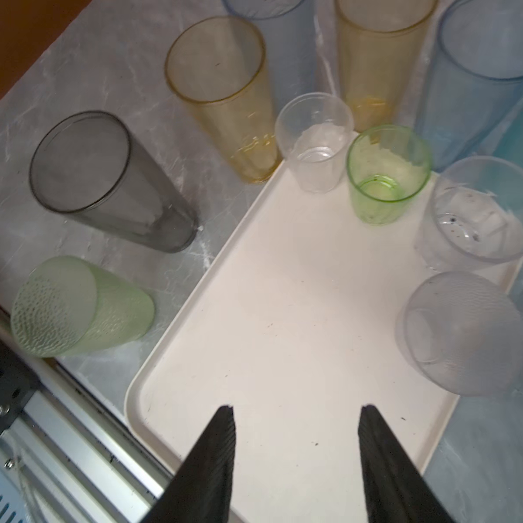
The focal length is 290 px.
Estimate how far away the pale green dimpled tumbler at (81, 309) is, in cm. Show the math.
Actual size ≈ 7.4 cm
Edges: (73, 257), (88, 350)
Size in pixels = sqrt((88 - 73)^2 + (350 - 257)^2) = 94 px
Depth = focal length * actual size / size in pixels = 290 * 7.4 / 94 = 22.8 cm
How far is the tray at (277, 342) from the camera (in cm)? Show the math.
Actual size ≈ 27.3 cm
Edges: (213, 264), (446, 423)
Size in pixels = sqrt((446 - 213)^2 + (423 - 264)^2) = 282 px
Depth = focal length * actual size / size in pixels = 290 * 27.3 / 282 = 28.1 cm
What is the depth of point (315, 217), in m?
0.337
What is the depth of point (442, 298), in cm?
20.5
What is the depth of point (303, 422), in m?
0.282
